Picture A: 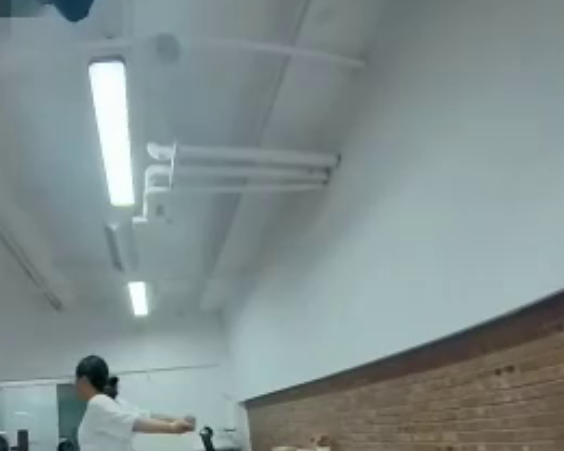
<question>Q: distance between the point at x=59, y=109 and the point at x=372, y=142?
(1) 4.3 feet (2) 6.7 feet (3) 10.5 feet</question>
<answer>2</answer>
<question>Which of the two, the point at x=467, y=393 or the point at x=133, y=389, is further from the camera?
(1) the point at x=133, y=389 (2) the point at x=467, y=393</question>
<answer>1</answer>
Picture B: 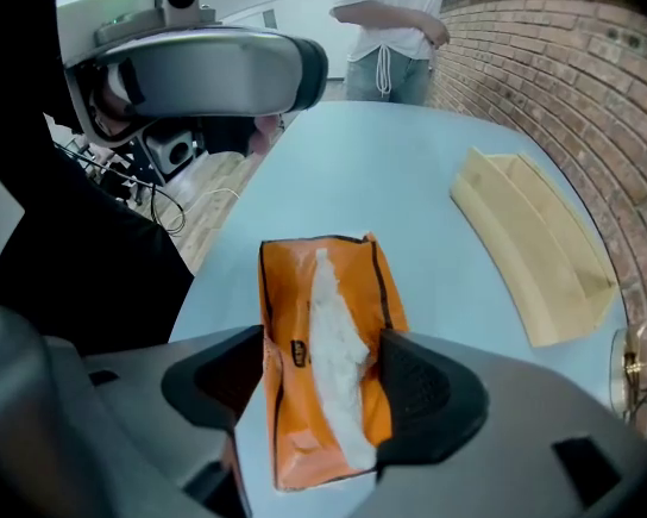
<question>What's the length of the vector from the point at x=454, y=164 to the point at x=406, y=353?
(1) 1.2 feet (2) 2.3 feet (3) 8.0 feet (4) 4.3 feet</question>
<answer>1</answer>
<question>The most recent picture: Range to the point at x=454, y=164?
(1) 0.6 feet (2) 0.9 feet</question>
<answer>2</answer>
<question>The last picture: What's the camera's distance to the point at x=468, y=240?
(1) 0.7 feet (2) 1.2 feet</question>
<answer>1</answer>
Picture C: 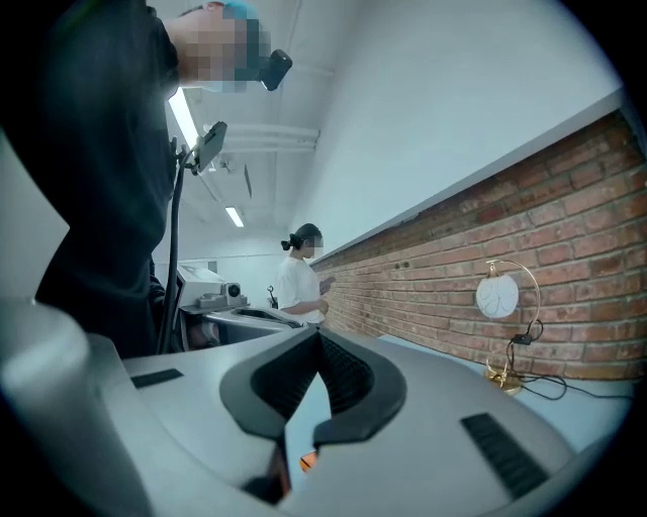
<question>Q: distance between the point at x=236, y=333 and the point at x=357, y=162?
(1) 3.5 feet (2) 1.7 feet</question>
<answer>1</answer>
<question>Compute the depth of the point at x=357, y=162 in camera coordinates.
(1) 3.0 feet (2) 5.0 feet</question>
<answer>1</answer>
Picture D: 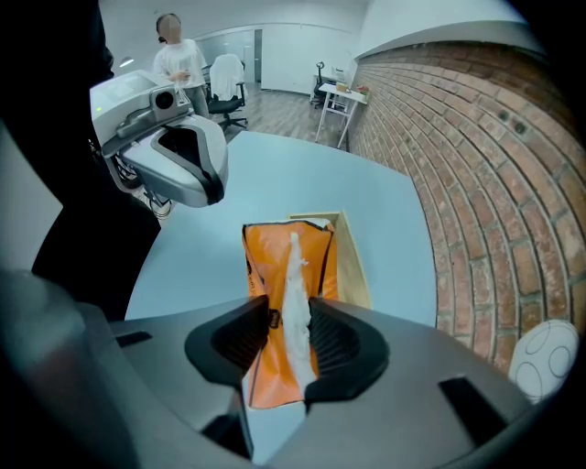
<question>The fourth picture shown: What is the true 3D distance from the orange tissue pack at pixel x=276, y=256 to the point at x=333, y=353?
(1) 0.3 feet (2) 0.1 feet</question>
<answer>1</answer>
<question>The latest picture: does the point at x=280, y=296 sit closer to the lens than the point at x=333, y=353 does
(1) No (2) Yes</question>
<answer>1</answer>
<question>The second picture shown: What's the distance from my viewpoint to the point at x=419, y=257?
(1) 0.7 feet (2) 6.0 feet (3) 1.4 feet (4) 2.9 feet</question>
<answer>1</answer>
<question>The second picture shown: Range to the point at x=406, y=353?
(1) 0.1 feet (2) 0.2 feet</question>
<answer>2</answer>
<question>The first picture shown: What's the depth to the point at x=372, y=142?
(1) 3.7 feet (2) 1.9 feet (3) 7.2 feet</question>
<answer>3</answer>
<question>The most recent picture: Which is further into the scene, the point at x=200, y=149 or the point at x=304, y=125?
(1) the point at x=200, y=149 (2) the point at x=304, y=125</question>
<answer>2</answer>
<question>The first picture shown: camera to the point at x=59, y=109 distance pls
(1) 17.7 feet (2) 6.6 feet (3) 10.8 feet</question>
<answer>2</answer>
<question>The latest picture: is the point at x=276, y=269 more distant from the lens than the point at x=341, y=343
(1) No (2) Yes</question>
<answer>2</answer>
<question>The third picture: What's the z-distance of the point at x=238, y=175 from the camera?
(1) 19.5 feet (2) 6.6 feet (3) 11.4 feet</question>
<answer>2</answer>
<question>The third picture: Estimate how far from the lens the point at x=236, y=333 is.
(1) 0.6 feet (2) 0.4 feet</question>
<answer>2</answer>
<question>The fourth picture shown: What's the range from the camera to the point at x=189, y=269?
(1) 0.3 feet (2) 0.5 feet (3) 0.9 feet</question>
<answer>3</answer>
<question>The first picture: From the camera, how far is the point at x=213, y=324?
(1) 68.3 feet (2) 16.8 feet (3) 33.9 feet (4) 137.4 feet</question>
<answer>2</answer>
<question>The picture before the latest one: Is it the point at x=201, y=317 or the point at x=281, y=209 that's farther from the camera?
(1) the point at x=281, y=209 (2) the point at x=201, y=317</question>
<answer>1</answer>
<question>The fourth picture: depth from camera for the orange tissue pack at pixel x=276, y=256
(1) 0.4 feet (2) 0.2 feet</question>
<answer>1</answer>
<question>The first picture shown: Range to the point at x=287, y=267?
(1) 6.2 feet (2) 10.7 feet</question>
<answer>2</answer>
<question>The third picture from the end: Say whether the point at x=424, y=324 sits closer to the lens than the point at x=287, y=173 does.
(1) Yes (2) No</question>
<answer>1</answer>
